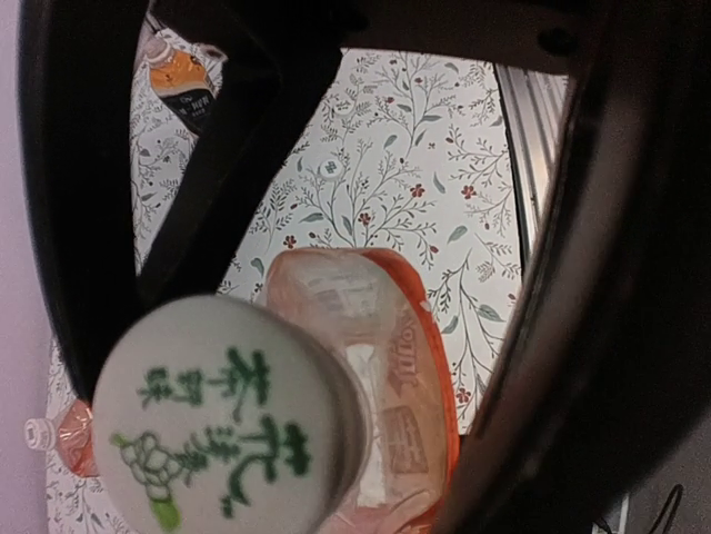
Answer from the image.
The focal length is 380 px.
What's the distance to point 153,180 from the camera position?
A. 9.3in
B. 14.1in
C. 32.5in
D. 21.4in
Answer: D.
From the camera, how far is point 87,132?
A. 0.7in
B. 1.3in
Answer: B.
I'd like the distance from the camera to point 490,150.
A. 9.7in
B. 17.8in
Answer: B.
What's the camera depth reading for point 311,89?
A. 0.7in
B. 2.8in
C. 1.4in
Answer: B.
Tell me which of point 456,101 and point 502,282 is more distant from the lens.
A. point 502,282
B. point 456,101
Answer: B.
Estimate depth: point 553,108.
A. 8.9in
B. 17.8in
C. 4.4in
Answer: B.
